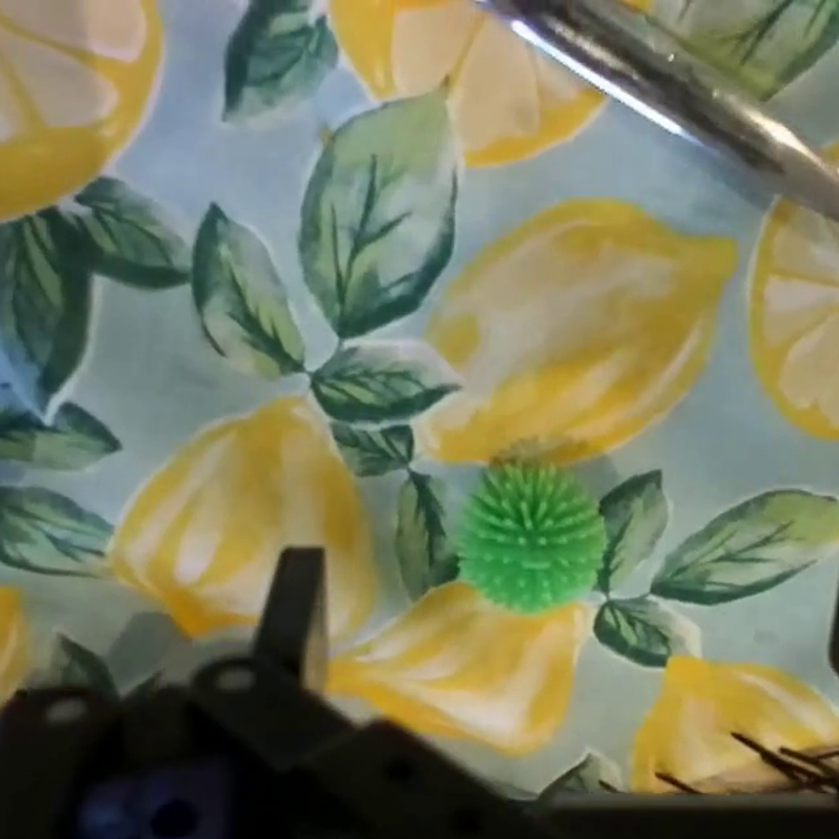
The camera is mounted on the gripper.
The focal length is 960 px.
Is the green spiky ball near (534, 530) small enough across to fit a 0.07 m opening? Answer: Yes.
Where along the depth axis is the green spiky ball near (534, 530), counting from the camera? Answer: 24.7 cm.
